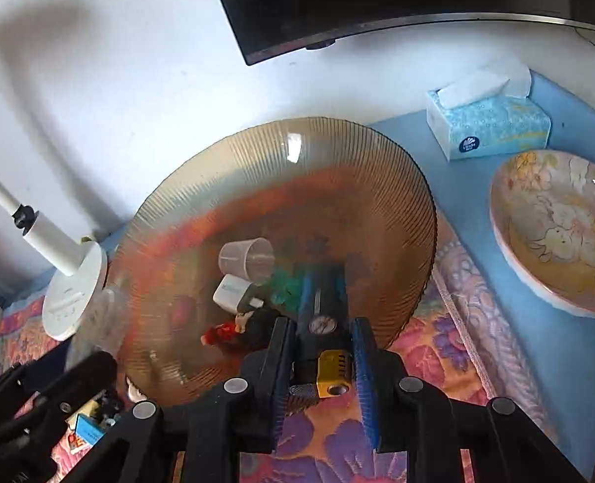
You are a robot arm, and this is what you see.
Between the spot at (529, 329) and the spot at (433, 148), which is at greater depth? the spot at (433, 148)
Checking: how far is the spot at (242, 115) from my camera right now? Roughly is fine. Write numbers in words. three hundred forty-nine millimetres
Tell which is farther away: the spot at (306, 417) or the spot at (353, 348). the spot at (306, 417)
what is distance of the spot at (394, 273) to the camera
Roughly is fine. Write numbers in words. two hundred eleven millimetres
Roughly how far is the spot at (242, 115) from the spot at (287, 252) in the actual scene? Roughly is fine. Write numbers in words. one hundred eighty-eight millimetres
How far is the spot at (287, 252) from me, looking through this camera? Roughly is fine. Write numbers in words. two hundred eighty millimetres
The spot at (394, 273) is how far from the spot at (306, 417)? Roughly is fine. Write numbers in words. one hundred twenty millimetres
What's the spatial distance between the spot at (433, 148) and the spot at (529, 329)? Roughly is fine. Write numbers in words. two hundred twenty-nine millimetres
